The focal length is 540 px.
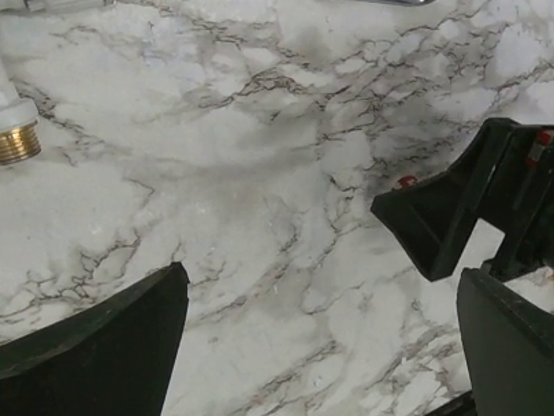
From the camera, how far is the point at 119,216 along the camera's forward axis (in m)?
0.289

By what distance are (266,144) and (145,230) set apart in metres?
0.085

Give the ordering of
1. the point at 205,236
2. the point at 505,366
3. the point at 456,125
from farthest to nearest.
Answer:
the point at 456,125 → the point at 205,236 → the point at 505,366

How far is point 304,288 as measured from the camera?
0.370 meters

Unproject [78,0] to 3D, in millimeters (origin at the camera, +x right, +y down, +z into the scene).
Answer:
(-78, -83, 225)

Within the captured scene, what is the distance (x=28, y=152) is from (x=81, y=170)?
3.7cm

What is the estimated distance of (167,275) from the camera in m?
0.139

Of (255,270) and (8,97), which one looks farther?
(255,270)

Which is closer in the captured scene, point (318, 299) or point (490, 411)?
point (490, 411)

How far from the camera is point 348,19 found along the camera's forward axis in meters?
0.333

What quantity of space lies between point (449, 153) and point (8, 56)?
306 millimetres

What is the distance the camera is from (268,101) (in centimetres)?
31.8

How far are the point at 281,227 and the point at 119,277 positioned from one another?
10.2cm

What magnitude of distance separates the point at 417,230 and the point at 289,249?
8.5 cm

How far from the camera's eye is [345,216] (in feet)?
1.228

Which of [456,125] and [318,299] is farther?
[456,125]

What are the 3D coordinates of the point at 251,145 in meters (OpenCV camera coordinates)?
(-0.014, -0.036, 0.319)

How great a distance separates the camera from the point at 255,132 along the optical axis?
0.319m

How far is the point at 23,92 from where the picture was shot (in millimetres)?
251

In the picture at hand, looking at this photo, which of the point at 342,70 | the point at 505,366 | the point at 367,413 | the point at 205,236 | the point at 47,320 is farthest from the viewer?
the point at 367,413

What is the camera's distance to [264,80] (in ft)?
1.028

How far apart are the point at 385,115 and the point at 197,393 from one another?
0.222m

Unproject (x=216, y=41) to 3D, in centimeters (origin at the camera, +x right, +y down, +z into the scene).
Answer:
(-3.1, -8.8, 29.2)
